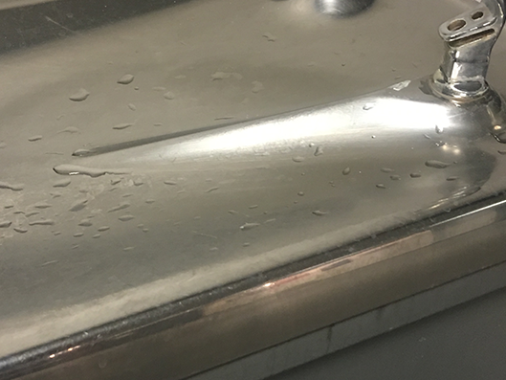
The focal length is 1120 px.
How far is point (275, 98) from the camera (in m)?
0.613
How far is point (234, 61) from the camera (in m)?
0.651
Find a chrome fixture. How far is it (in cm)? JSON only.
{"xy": [472, 29], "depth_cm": 59.5}
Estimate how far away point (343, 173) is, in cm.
54.9
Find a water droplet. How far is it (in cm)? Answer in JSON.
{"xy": [86, 170], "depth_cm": 55.4}
